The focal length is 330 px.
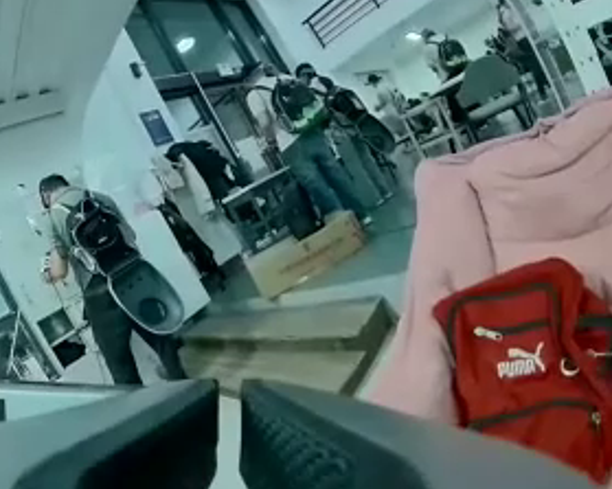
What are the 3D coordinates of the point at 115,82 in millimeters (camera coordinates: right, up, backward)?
(-2094, 1854, -3059)

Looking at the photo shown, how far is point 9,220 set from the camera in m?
2.041

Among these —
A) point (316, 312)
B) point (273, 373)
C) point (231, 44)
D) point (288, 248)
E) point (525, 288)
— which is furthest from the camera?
point (231, 44)

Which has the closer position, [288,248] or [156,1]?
[288,248]

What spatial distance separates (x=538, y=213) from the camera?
63.9 centimetres

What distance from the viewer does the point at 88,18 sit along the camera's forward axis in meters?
1.783

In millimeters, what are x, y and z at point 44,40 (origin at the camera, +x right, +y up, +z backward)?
(-1938, 1589, -1759)

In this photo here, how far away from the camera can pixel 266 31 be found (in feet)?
18.000

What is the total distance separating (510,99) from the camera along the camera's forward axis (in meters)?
2.205

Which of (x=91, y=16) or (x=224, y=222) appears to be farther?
(x=224, y=222)

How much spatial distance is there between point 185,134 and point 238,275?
2119 mm

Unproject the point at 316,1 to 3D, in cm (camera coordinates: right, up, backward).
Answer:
(39.7, 458.2, -545.3)

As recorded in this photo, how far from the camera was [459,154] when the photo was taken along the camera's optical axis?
79.6 cm

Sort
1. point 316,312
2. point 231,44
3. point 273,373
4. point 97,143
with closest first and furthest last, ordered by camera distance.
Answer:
point 273,373 < point 316,312 < point 97,143 < point 231,44

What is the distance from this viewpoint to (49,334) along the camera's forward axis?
2045 mm

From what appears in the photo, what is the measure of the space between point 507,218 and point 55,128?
3.509m

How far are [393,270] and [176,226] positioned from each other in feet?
7.000

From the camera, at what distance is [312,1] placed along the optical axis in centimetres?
548.0

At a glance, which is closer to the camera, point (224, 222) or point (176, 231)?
point (176, 231)

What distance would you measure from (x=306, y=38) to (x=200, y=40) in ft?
7.168

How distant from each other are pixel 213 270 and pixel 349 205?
4.934ft

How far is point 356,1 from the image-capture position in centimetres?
516.6

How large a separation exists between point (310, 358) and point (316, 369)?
12.4 centimetres
